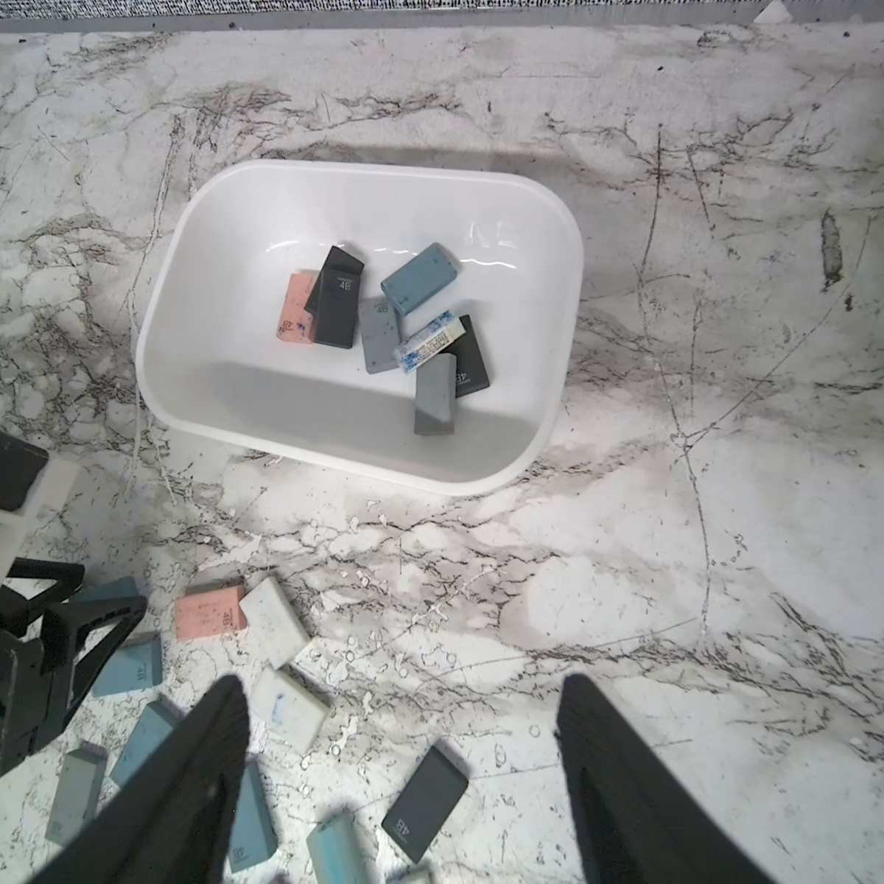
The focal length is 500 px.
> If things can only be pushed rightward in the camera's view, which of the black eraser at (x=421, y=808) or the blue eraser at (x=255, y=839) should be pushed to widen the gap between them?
the black eraser
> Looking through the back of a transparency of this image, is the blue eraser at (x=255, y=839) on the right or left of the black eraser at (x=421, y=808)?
right
